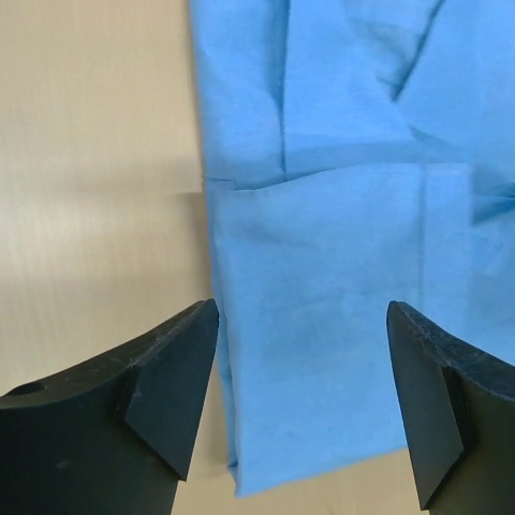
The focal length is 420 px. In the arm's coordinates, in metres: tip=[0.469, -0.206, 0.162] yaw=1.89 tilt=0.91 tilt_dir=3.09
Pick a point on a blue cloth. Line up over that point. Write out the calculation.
Blue cloth: at (362, 118)
Spot straight below the gripper: (226, 278)
Offset right in the picture ≈ 0.094 m
Offset up in the picture ≈ 0.107 m
Picture right, in the arm's axes = (cos(yaw), sin(yaw)) = (cos(1.89), sin(1.89)) = (-0.314, 0.949)
Picture up, in the arm's axes = (-sin(yaw), cos(yaw)) = (-0.949, -0.314)
Move = offset right × picture right + offset up × picture up = 0.094 × (-0.314, 0.949) + 0.107 × (-0.949, -0.314) = (-0.131, 0.056) m
New position = tip + move = (0.469, -0.206) + (-0.131, 0.056) = (0.338, -0.150) m
Distance to move = √((-0.131)² + 0.056²) = 0.142 m
Already lined up (within 0.02 m)? 0.142 ≥ 0.02, so no
